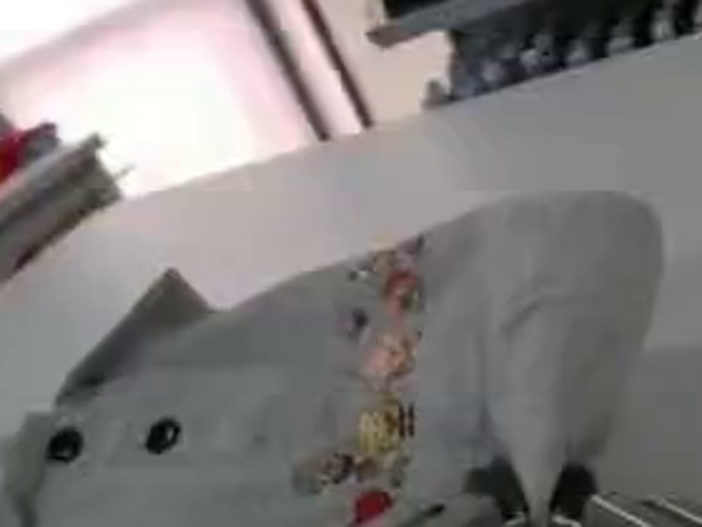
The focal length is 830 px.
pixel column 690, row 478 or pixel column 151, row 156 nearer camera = pixel column 690, row 478
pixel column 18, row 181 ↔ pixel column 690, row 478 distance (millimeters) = 1303
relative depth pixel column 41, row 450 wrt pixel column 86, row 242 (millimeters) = -387
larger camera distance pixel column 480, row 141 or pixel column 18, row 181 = pixel column 18, row 181
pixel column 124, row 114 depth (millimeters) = 2833
